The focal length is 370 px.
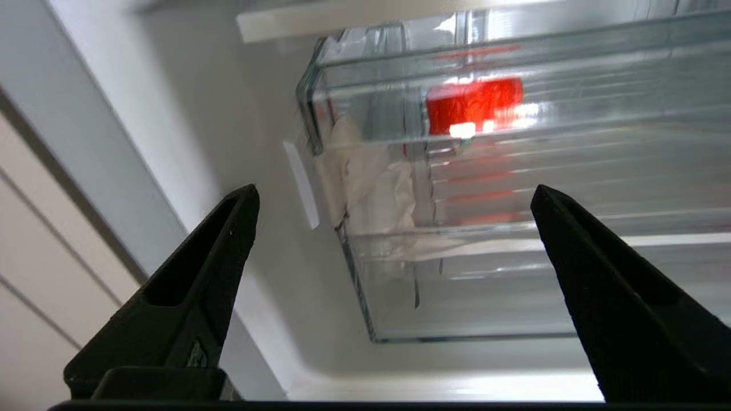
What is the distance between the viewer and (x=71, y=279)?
7.75 inches

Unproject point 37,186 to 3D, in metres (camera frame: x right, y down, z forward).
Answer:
(-0.144, -0.007, 0.162)

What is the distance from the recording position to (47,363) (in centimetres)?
25.5

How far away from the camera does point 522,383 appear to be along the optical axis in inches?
8.84

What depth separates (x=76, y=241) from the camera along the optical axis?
0.181m

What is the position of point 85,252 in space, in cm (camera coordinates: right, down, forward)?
(-14.1, 2.4, 18.6)

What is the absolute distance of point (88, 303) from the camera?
0.210m

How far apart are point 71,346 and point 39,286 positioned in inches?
2.54

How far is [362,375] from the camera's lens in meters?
0.228

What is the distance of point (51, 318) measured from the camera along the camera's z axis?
22.0cm

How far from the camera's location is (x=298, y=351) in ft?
0.710

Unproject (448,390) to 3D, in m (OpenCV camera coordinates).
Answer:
(0.049, 0.110, 0.218)

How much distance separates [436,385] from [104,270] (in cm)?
19.7

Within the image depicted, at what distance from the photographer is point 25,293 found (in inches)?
8.05
